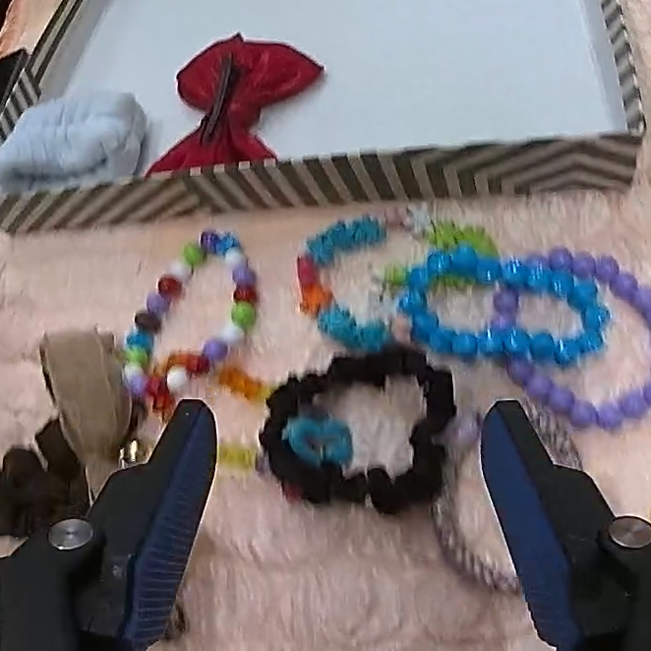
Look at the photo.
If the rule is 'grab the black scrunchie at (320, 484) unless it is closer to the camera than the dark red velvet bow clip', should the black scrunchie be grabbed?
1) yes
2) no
2) no
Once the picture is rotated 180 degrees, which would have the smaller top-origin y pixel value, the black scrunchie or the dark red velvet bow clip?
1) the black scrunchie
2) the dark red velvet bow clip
1) the black scrunchie
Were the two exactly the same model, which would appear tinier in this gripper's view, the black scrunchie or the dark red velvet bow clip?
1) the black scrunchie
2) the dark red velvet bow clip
2) the dark red velvet bow clip
